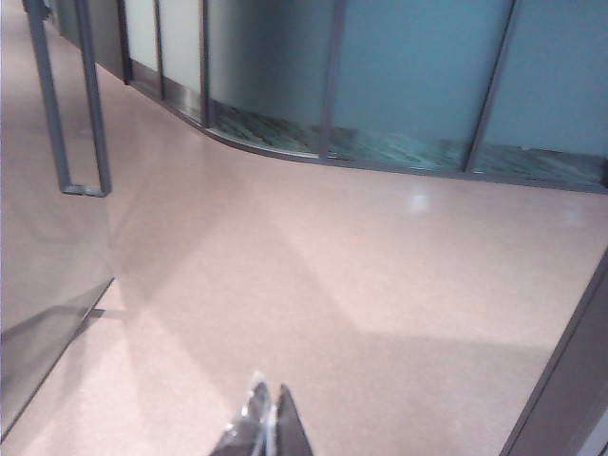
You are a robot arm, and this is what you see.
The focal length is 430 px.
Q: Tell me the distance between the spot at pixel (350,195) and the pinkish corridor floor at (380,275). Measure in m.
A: 0.71 m.
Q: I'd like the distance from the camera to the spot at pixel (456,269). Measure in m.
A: 1.74 m.
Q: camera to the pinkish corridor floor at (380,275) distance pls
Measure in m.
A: 1.64 m.
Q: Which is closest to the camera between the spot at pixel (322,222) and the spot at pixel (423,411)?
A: The spot at pixel (423,411).
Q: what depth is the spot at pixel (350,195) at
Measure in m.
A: 2.25 m.
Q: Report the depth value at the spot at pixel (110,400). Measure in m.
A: 1.06 m.
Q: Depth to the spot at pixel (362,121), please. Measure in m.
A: 2.53 m.
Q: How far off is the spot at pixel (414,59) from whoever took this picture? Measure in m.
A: 2.34 m.
